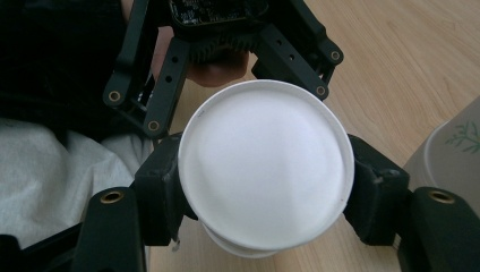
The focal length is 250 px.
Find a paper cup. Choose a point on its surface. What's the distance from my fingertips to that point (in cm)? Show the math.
Where the fingertips would meet: pixel (259, 150), depth ≈ 11.2 cm
Paper cup: pixel (265, 154), depth ≈ 8.1 cm
Ahead = object depth − fingertip depth = 8.1 − 11.2 = -3.1 cm
Right of the fingertips ≈ 0.0 cm
Down from the fingertips ≈ 0.0 cm
Distance = √(ahead² + right² + down²) = √((-3.1)² + 0.0² + 0.0²) = 3.1 cm
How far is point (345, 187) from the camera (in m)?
0.076
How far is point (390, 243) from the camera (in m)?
0.075
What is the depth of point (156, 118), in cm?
11.5
